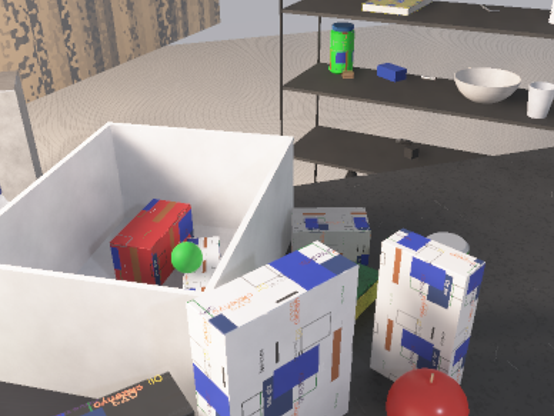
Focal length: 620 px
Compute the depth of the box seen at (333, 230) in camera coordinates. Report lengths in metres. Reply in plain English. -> About 0.872 m.
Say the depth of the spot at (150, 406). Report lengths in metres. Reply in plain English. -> The depth is 0.588 m.
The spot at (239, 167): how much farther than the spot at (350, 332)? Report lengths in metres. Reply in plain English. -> 0.345 m farther.
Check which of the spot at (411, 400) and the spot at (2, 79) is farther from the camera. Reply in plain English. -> The spot at (2, 79) is further.
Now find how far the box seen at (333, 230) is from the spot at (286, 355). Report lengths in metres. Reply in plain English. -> Roughly 0.335 m in a straight line.
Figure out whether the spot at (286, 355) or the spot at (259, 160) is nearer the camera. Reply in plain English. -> Should be the spot at (286, 355).
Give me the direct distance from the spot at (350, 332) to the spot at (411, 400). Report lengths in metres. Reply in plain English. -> ~0.089 m
